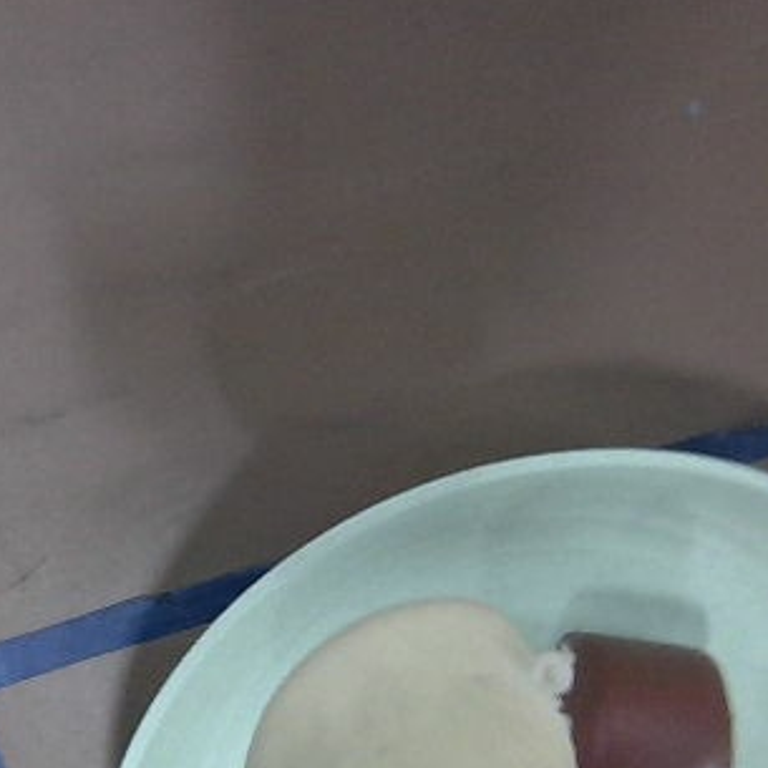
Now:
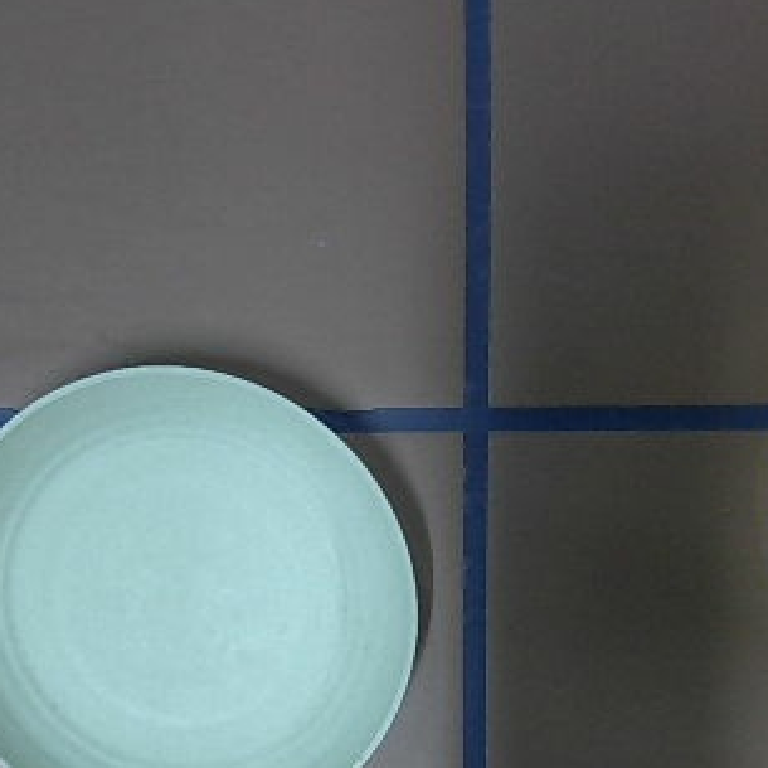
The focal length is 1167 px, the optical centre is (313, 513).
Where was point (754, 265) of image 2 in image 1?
out of view
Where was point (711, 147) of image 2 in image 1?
out of view
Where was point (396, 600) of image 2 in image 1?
out of view
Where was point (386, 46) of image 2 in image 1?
out of view
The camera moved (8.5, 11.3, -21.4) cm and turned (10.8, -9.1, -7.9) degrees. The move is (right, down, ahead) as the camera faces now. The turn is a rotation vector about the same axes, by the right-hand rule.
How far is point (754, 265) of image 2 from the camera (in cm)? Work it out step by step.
In image 1: out of view, so can't triangulate
Depth: about 46.0 cm
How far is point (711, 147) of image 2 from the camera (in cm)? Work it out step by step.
In image 1: out of view, so can't triangulate
Depth: about 45.4 cm
